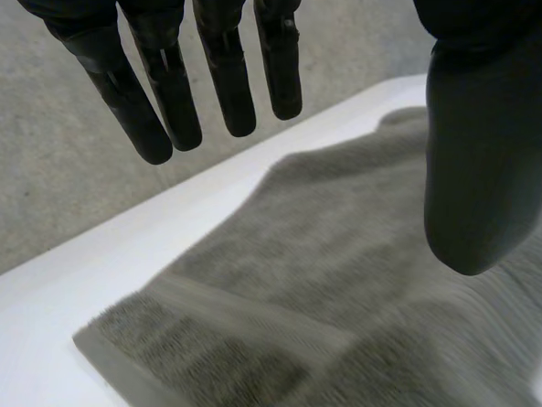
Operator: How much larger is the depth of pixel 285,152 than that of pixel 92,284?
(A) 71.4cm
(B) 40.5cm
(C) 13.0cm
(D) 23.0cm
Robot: D
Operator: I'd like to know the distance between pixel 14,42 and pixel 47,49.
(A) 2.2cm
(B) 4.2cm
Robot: B
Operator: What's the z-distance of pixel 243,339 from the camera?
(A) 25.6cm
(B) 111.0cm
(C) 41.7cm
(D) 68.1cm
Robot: A
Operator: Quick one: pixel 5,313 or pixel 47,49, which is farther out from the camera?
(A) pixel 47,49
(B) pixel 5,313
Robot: A
